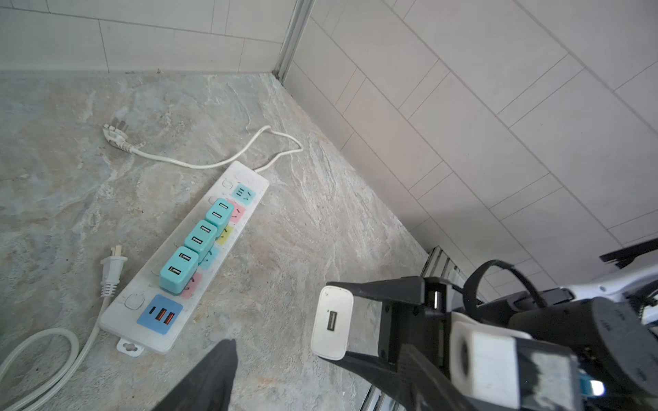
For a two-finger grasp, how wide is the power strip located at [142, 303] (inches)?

3.1 in.

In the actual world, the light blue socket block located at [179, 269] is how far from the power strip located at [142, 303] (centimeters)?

5.9 cm.

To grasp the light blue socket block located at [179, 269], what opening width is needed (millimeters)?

30 mm.

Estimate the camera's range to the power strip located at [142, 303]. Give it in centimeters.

26.6 cm.

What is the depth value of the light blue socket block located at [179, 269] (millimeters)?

262 mm.

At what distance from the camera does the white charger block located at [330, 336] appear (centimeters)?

17.0 cm.

